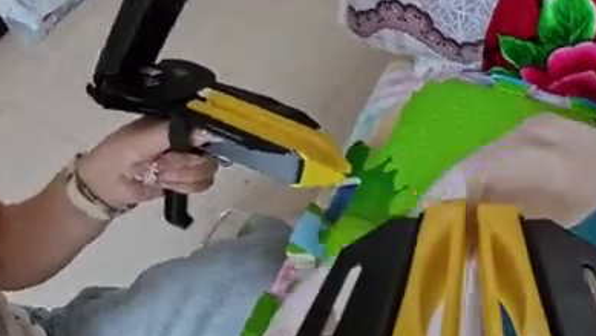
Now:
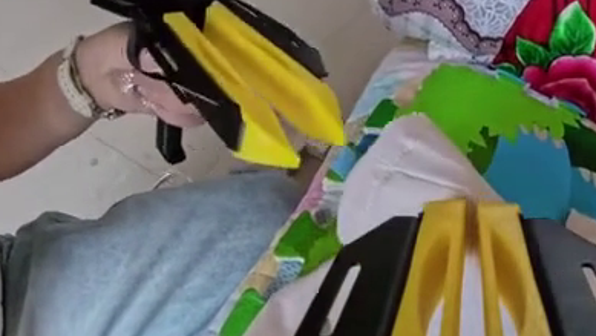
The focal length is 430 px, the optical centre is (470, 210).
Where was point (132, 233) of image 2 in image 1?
[144, 313]
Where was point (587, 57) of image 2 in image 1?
[590, 43]
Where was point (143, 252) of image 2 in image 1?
[153, 329]
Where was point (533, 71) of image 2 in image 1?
[530, 71]
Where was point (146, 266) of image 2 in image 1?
out of view
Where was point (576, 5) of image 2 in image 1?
out of view
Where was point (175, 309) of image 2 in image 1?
out of view
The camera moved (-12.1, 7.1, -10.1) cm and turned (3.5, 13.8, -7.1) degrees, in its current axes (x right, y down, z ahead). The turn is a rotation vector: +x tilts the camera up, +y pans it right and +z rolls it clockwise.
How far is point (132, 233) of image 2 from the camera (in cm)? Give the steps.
Same point in image 1: (144, 313)
Lens distortion: too large to triangulate
Estimated depth ≈ 45.6 cm
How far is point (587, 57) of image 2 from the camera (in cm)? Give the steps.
Same point in image 1: (590, 43)
Lens distortion: too large to triangulate
Estimated depth ≈ 55.9 cm
